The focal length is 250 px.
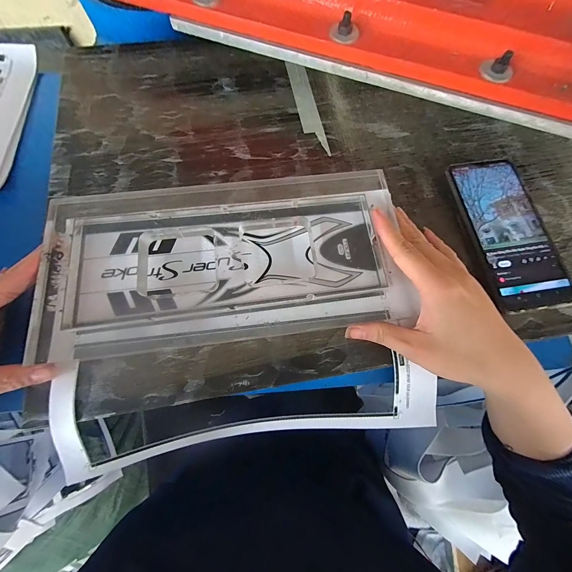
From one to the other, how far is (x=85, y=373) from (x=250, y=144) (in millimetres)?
281

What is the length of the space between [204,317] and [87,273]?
114mm

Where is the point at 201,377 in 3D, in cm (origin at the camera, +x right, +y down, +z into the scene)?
(-7.2, 7.8, 21.7)

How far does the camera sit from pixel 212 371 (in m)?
0.22

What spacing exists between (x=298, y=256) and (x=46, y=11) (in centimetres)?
109.5

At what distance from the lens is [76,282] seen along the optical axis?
0.719 feet

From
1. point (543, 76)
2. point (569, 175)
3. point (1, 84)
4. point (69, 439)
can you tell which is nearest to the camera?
point (69, 439)

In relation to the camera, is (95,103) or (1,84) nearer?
(95,103)

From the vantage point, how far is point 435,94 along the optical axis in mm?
255

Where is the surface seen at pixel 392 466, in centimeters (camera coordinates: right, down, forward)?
(17.1, 29.2, 40.9)

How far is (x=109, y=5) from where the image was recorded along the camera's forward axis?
368 mm

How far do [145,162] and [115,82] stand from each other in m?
0.14

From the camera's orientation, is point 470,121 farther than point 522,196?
Yes

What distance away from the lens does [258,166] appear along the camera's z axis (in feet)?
0.93

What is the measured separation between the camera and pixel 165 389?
0.701ft

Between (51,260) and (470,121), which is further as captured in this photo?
(470,121)

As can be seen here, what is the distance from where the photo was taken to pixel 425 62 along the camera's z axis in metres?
0.25

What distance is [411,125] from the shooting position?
306 mm

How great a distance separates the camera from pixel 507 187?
0.27 metres

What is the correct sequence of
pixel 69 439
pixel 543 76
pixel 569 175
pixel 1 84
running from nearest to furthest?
pixel 69 439, pixel 543 76, pixel 569 175, pixel 1 84

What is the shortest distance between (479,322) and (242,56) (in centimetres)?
41.2

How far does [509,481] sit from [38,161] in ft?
1.99

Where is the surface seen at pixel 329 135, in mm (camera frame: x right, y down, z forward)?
(52, -177, 299)
